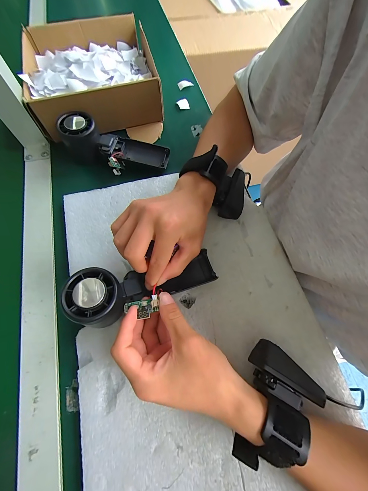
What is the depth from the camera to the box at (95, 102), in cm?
37.9
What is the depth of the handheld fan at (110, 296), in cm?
23.5
